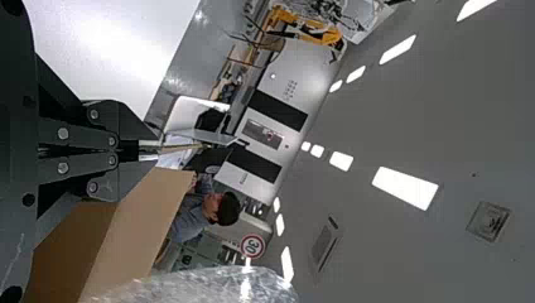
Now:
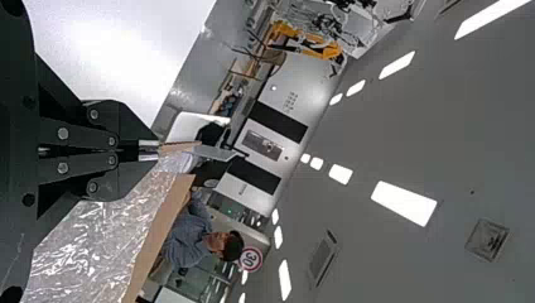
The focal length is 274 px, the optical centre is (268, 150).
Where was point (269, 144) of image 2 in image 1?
[269, 133]
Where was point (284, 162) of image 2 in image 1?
[285, 150]
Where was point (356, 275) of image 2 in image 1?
[358, 260]
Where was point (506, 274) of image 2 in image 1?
[507, 254]
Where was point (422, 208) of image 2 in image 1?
[423, 192]
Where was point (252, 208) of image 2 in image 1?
[254, 197]
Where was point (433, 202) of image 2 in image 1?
[434, 186]
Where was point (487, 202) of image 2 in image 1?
[489, 184]
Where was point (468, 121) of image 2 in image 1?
[470, 104]
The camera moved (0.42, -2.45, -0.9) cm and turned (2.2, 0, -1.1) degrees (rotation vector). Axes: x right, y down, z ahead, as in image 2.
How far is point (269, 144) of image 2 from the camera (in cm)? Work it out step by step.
Match in image 1: (269, 133)
Lens distortion: small
Without the rotation = (269, 133) rotated by (-2.2, 0, 1.1) degrees = (269, 144)
Parallax in x = 269 - 269 = 0 px, too small to triangulate
Estimated depth ≈ 872.6 cm
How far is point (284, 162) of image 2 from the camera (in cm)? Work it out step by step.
Match in image 1: (285, 150)
Lens distortion: small
Without the rotation = (285, 150) rotated by (-2.2, 0, 1.1) degrees = (285, 161)
Parallax in x = 285 - 284 = 1 px, too small to triangulate
Estimated depth ≈ 890.3 cm
